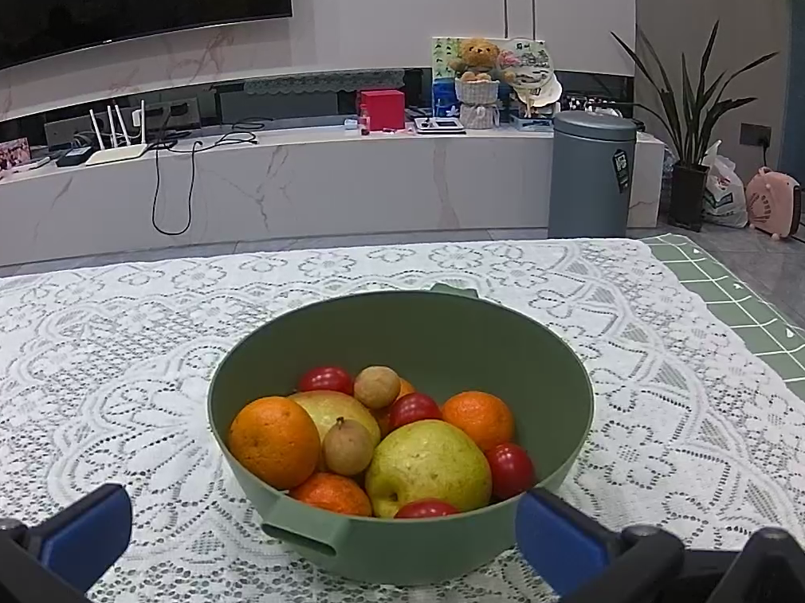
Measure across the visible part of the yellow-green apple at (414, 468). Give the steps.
Actual span: about 6.2 cm
Edges: (365, 473), (488, 462)
Span in the image = sqrt((488 - 365)^2 + (473 - 462)^2) = 123 px
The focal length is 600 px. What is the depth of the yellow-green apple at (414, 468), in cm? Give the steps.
Distance from the camera = focal length * actual span / span in the image = 600 * 6.2 / 123 = 30.2 cm
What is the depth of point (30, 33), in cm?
167.1
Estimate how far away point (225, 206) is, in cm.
183.7
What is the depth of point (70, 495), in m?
0.359
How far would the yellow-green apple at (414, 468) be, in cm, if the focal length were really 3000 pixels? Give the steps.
Distance from the camera = focal length * actual span / span in the image = 3000 * 6.2 / 123 = 151.2 cm
